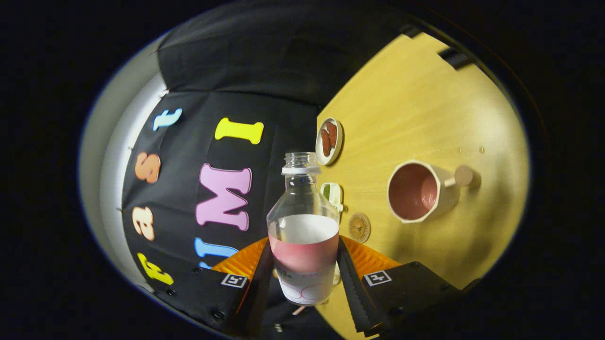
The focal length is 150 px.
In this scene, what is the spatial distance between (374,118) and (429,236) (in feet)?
1.263

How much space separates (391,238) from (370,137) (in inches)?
12.67

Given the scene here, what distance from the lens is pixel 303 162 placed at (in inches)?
4.38

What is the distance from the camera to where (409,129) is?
0.277 metres

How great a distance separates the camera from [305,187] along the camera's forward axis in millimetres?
114

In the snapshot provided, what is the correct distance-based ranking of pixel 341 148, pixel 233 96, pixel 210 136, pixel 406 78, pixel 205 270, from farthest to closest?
pixel 233 96 > pixel 210 136 > pixel 341 148 > pixel 406 78 > pixel 205 270

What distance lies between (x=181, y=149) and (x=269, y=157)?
1.899ft

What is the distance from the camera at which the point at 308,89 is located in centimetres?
92.3

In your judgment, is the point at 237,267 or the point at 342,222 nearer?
the point at 237,267

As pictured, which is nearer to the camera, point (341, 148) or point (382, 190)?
point (382, 190)

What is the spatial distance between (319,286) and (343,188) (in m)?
0.429

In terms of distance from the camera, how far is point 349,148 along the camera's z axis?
523mm

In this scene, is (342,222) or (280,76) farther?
(280,76)

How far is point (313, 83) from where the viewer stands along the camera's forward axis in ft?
2.885

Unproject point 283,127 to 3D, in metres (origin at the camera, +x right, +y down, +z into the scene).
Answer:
(-0.143, -0.348, 0.922)

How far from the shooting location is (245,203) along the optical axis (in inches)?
28.48

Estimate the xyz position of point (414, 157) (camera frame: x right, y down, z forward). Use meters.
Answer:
(0.222, -0.044, 0.261)

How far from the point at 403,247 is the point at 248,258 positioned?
29.1 centimetres

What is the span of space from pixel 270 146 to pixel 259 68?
25.16 inches

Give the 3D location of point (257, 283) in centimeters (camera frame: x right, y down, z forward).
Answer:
(-2.9, 7.4, 6.8)

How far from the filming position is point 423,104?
0.231 metres

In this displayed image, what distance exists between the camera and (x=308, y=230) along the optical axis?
10.1 cm

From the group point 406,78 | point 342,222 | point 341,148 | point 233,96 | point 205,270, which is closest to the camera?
point 205,270
